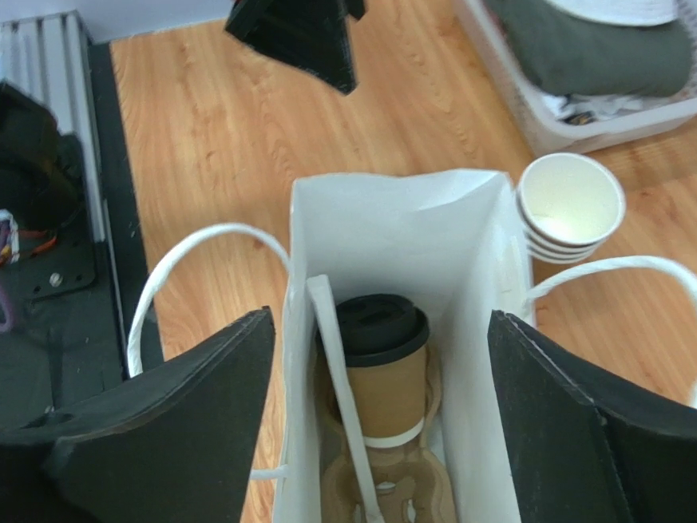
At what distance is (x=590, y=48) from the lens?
0.503m

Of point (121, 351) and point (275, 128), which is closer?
point (121, 351)

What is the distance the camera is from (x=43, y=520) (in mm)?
58

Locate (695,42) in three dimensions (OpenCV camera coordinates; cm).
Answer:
(40.3, -25.4, 56.6)

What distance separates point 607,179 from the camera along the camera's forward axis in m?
0.425

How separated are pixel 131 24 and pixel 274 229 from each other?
1.363ft

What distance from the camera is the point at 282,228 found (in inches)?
22.18

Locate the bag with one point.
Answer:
(405, 212)

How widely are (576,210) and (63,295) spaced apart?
492 mm

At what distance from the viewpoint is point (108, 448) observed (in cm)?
6.5

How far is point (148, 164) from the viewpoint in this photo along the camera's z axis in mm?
602

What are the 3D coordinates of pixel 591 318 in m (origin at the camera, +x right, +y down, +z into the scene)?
(0.249, 0.058, 0.509)

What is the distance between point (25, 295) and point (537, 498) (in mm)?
555

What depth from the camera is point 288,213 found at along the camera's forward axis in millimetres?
571

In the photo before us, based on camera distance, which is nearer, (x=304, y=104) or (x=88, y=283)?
(x=88, y=283)

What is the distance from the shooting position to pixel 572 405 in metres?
0.081

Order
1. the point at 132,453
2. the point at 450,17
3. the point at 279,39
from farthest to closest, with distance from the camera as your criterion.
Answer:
the point at 450,17 > the point at 279,39 > the point at 132,453

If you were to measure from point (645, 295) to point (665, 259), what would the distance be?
0.043 m
